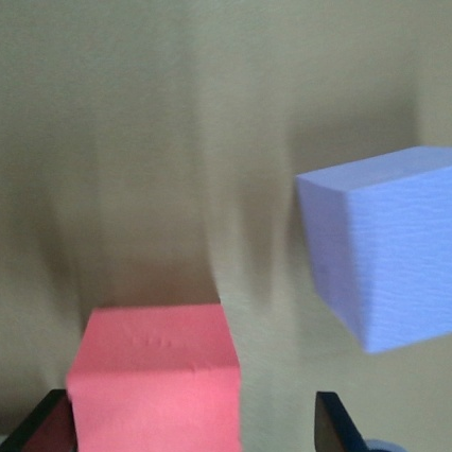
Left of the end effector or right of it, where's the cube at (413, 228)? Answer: Right
